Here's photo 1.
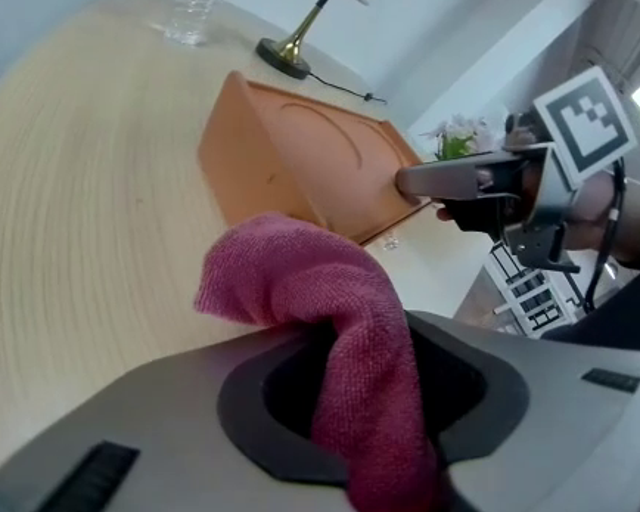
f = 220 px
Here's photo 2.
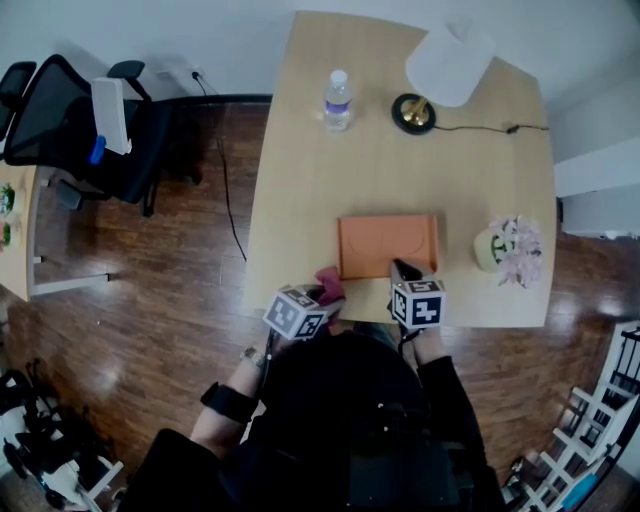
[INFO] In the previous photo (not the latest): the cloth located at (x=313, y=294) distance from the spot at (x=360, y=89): 0.847 m
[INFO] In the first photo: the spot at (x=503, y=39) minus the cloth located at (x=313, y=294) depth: 0.435 m
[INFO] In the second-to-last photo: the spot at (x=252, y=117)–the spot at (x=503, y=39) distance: 1.405 m
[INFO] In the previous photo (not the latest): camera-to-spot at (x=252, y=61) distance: 0.312 m
